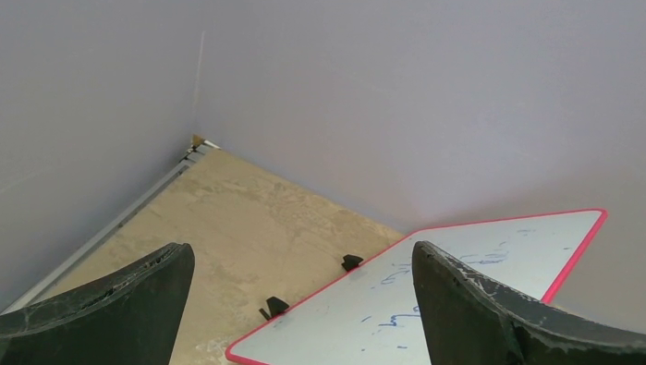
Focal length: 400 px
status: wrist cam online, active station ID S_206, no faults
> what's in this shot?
Two black gripper fingers in front of a white board with a coloured rim and blue marks, two small black objects, a tan surface and plain grey walls.
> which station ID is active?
The active station ID is S_206.
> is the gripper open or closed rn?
The gripper is open, with a wide gap between its two black fingers.
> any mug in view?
No, there's no mug.
> Camera-to-point at <323, 242> range, in cm? Number only.
65.5
> How far away does the red-edged board at <396, 346> sit from the point where this was shot, in cm? Number only.
32.7
